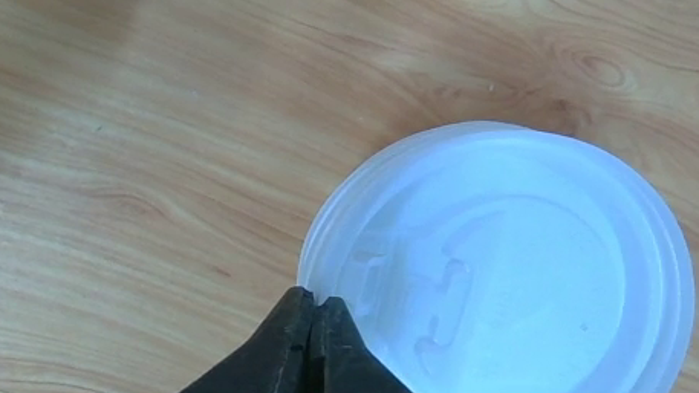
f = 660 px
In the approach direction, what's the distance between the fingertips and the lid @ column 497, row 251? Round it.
1 cm.
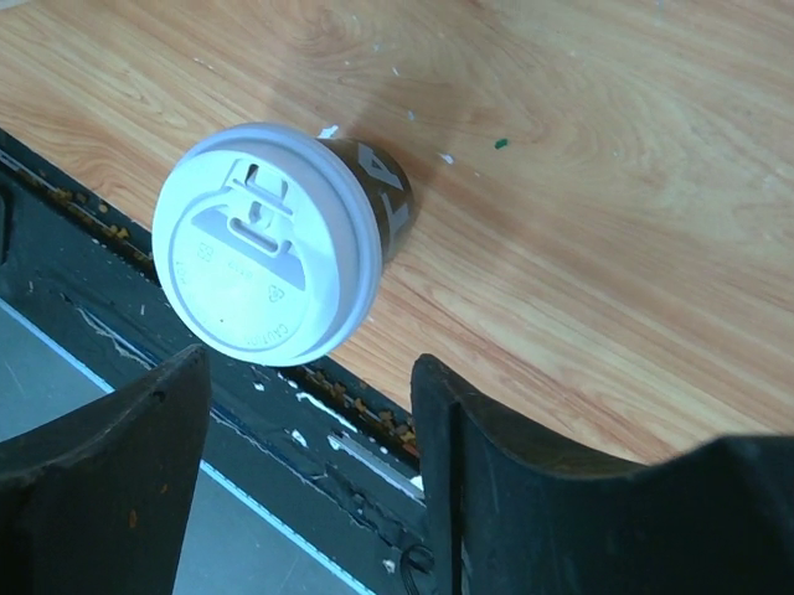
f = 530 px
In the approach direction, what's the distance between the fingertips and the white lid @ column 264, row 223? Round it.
5 cm.
